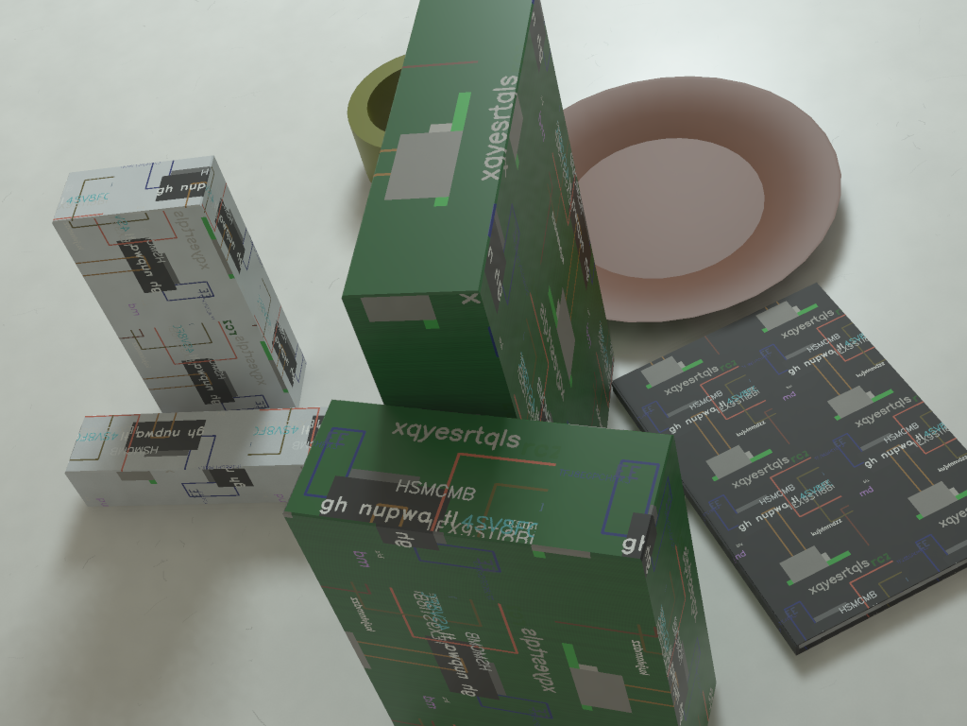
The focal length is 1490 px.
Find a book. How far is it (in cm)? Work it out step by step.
Location: (809, 464)
Endpoints: (709, 529), (911, 389)
Size in the image = sqrt((911 - 709)^2 + (529 - 389)^2) = 246 px
True size ≈ 13.9 cm
Distance from the camera = focal length * true size / size in the image = 1490 * 13.9 / 246 = 84.2 cm
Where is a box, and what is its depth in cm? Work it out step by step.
Location: (507, 567)
Endpoints: (308, 562), (695, 562)
Size in the image = 695 - 308 = 387 px
True size ≈ 16.5 cm
Distance from the camera = focal length * true size / size in the image = 1490 * 16.5 / 387 = 63.5 cm
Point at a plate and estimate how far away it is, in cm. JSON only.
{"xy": [698, 193], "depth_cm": 95.5}
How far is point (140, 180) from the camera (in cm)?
80.1
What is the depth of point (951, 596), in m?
0.74
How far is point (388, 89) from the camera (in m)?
1.03
